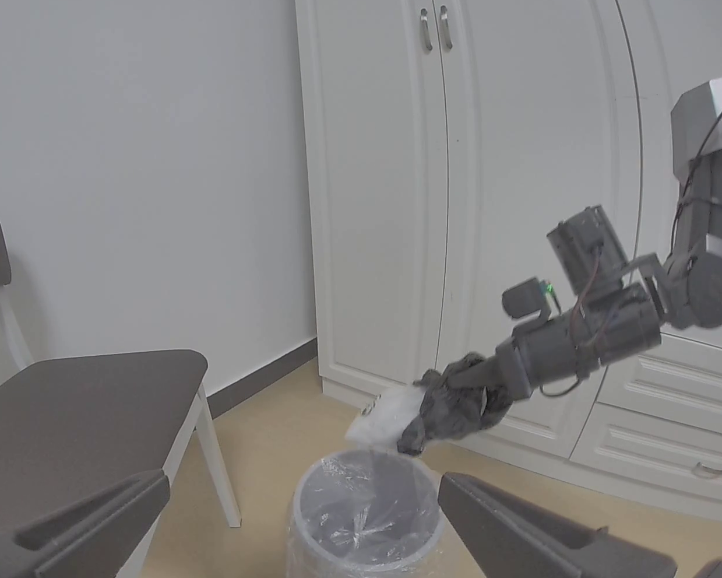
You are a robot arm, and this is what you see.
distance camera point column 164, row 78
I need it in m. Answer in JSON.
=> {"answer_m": 0.618}
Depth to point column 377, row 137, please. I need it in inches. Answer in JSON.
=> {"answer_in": 28.8}
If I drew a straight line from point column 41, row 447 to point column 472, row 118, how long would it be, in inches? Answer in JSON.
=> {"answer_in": 35.1}
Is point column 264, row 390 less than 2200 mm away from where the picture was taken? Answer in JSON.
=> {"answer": true}
